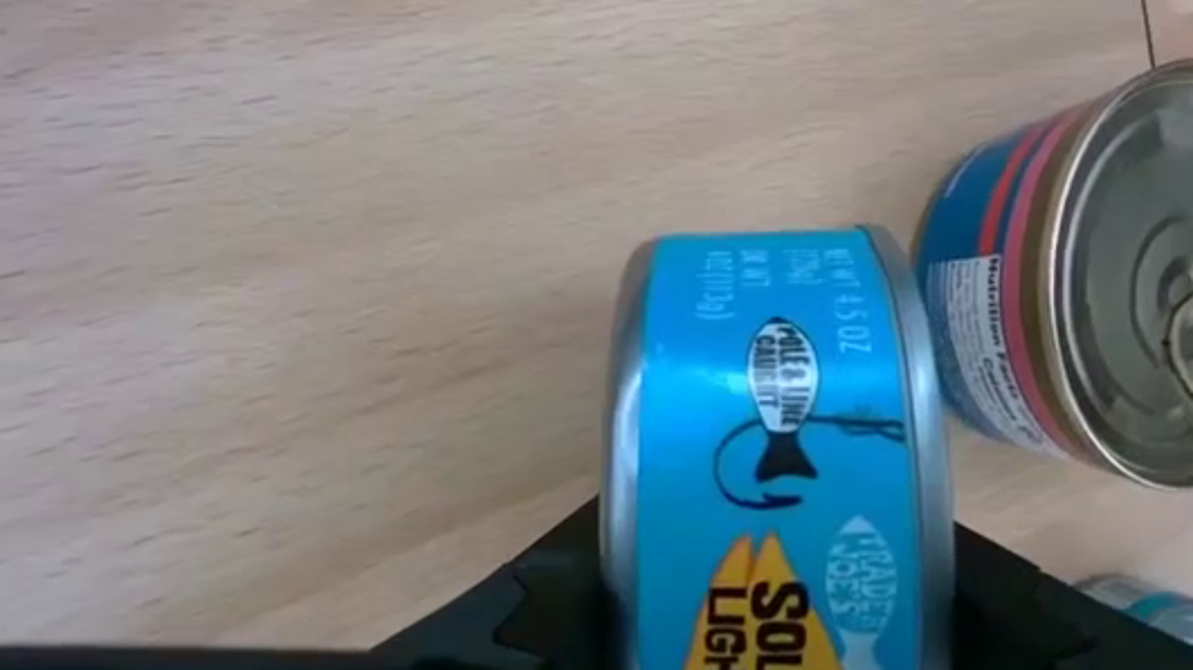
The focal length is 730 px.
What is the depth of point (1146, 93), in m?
0.132
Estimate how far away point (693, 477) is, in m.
0.074
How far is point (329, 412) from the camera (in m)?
0.123
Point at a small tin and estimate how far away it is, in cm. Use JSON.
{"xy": [778, 489], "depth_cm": 7.2}
